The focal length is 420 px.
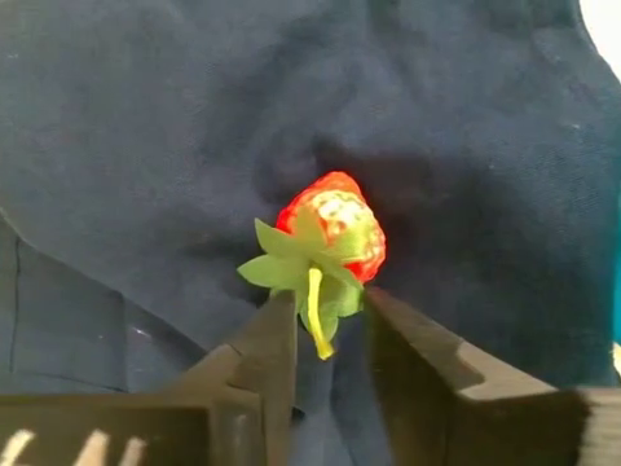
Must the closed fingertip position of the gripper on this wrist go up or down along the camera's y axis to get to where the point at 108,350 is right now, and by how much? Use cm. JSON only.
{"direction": "down", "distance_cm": 2.5}

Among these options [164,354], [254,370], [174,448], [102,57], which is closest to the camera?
[174,448]

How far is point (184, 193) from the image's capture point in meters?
0.12

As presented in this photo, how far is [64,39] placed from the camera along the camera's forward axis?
0.11 m

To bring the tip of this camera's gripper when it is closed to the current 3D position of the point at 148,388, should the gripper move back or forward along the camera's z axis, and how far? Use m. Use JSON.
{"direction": "forward", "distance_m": 0.033}

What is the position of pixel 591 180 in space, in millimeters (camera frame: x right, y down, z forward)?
(75, -14, 114)

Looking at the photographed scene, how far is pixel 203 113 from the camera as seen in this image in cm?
11.7

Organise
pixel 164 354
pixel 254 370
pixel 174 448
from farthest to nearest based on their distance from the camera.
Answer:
pixel 164 354 → pixel 254 370 → pixel 174 448

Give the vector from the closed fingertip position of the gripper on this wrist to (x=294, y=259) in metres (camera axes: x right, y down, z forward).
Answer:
(-0.010, -0.012, 0.001)

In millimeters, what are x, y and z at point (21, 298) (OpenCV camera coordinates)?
(-112, 25, 156)

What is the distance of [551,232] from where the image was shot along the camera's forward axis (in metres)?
0.11

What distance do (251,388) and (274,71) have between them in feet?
0.32

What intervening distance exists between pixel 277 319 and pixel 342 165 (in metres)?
0.06

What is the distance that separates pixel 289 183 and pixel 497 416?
9.2 cm

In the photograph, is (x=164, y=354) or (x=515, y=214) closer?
(x=515, y=214)

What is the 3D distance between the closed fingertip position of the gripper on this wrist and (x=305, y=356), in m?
0.02

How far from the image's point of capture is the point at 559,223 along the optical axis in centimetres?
11.3

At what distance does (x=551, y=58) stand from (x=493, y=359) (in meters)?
0.11

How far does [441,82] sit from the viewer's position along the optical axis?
0.439 ft

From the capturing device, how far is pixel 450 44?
0.13m

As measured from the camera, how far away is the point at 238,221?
12.1 cm

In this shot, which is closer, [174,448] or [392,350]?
[174,448]

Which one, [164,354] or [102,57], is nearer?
[102,57]

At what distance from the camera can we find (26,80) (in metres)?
0.11

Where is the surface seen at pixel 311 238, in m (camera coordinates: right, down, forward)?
(0.000, 0.001, 0.107)

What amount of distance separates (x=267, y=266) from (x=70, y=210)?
5.7cm
